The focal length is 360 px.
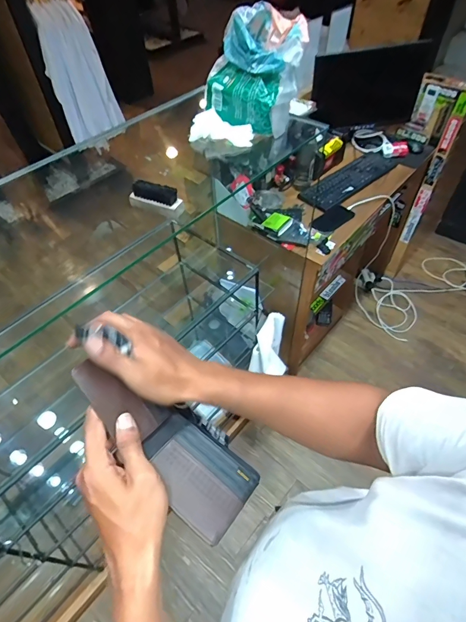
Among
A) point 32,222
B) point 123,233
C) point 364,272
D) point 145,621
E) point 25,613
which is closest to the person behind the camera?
point 145,621

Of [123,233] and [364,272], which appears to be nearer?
[364,272]

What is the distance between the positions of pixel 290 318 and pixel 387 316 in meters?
0.735

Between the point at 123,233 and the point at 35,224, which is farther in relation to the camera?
the point at 35,224

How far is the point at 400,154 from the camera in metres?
1.528

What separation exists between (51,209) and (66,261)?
0.641m

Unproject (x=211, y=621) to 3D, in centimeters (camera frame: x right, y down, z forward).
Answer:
(-6.9, 101.5, 118.6)

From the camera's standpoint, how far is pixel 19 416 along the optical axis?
1.502 metres

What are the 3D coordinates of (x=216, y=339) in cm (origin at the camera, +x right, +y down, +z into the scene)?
(-7.3, 12.1, 155.8)

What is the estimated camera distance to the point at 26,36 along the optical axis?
1.972 meters

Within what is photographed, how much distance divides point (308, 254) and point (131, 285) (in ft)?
4.038

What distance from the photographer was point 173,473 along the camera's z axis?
0.365 m

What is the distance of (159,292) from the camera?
2047mm

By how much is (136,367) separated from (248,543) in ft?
4.181

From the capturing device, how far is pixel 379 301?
6.464ft

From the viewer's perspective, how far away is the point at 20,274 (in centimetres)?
212.2

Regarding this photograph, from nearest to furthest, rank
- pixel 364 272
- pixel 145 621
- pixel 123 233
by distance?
pixel 145 621
pixel 364 272
pixel 123 233

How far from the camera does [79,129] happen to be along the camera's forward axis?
2262 mm

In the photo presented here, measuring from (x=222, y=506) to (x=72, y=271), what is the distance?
211.7 cm

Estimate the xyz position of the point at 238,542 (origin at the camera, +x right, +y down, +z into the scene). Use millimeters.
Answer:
(21, 859, 1347)

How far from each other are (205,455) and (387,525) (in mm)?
183

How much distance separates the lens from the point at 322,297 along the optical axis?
161.5 centimetres

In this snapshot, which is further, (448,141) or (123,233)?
(123,233)
